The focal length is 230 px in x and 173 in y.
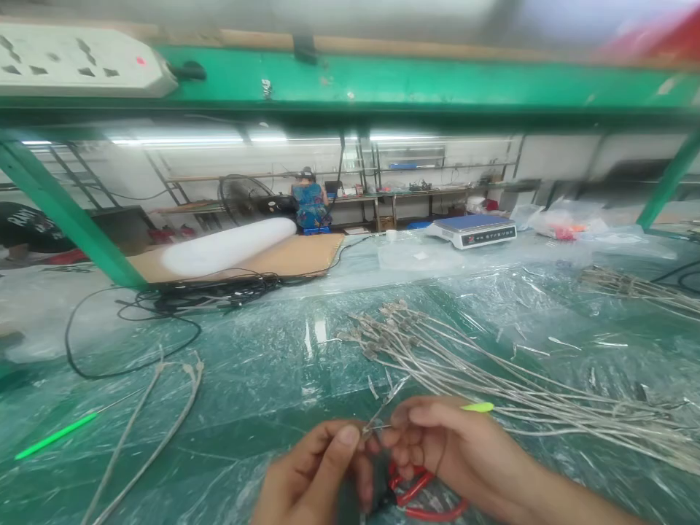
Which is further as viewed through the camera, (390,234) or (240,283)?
(390,234)

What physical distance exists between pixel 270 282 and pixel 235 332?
0.699 feet

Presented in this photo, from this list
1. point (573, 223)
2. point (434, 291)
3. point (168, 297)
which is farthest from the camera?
point (573, 223)

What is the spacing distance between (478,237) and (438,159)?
3.24 metres

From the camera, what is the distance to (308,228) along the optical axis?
252.4 cm

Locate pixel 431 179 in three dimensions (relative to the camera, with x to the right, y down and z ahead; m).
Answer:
(1.214, -1.628, 3.208)

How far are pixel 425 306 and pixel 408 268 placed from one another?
0.781ft

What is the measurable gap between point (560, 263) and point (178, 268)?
3.828ft

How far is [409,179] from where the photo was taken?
10.474 feet

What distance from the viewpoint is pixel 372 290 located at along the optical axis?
61.9 centimetres

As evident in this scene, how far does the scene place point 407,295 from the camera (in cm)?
56.6

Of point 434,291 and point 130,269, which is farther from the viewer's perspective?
point 130,269

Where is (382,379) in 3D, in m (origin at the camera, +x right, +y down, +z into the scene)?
(0.052, 0.238, 0.346)

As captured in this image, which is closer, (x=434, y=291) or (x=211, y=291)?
(x=434, y=291)

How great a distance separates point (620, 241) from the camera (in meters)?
0.66

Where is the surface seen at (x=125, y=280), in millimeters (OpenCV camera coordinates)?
(-597, 65, 726)

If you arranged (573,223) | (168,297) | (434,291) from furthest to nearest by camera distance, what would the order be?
1. (573,223)
2. (168,297)
3. (434,291)

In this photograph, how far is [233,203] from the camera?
1397 mm

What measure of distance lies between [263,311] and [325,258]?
1.137ft

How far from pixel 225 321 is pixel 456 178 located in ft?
12.37

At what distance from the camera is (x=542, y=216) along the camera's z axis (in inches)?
34.78

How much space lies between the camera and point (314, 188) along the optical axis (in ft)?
8.13

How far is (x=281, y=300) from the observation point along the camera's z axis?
628 mm
